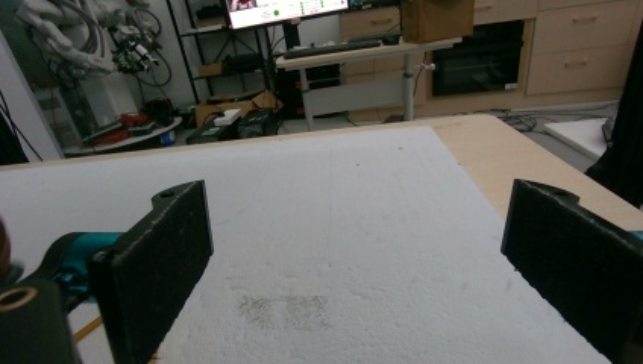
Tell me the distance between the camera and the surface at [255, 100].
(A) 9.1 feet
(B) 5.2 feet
(A)
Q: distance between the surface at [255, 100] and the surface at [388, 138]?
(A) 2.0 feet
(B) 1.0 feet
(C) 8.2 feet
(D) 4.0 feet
(C)
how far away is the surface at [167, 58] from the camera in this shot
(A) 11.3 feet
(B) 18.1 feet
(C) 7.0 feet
(A)
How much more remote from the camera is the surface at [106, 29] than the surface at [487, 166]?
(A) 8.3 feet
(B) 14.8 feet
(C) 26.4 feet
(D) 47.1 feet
(A)
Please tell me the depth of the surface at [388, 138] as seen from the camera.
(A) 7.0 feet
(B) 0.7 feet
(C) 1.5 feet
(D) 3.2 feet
(C)
